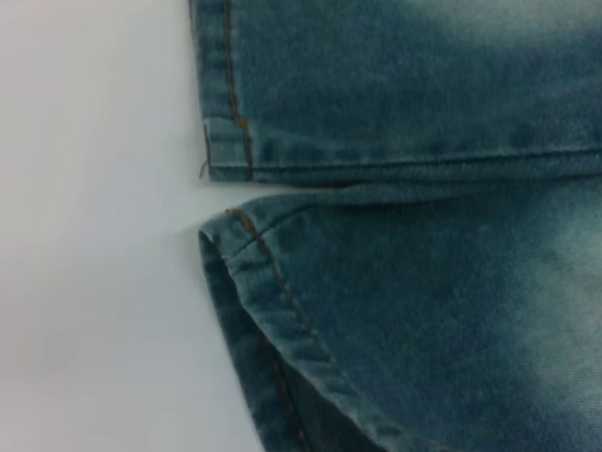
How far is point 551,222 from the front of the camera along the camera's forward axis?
254 millimetres

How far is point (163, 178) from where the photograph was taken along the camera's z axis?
0.276 meters

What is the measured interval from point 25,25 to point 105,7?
37 millimetres

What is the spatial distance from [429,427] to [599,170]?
11.3 cm

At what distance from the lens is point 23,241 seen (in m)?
0.274

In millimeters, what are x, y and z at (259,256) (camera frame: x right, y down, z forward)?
(-16, 12, 258)

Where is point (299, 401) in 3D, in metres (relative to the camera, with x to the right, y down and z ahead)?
(-0.001, 0.065, 0.248)

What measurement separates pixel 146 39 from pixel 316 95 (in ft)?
0.262

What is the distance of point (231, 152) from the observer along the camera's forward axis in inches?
10.65

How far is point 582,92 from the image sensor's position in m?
0.253

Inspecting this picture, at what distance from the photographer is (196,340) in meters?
0.257

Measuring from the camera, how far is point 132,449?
24.9 cm

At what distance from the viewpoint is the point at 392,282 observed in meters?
0.257

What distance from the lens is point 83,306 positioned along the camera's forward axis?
26.5 cm

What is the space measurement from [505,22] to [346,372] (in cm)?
15.7

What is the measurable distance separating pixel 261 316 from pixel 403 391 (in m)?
0.060

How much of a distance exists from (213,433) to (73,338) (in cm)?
6.7

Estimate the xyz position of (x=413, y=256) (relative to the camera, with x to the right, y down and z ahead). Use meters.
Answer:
(0.044, 0.012, 0.258)
